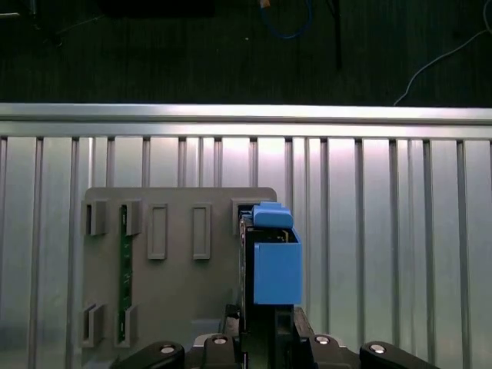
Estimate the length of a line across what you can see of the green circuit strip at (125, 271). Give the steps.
Actual span ≈ 13.3 cm
Edges: (124, 339), (126, 206)
Span in the image = √((126 − 124)² + (339 − 206)²) = 133 px
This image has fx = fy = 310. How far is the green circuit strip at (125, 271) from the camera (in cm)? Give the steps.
Depth = focal length × actual span / span in the image = 310 × 13.3 / 133 = 31.0 cm
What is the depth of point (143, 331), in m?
0.32
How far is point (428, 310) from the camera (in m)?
0.34
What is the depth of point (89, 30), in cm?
116.3
